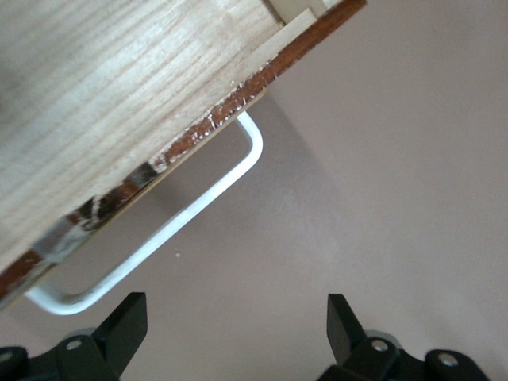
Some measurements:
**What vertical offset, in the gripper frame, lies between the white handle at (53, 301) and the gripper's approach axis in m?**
up 0.005

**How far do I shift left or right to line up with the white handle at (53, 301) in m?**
left 0.098

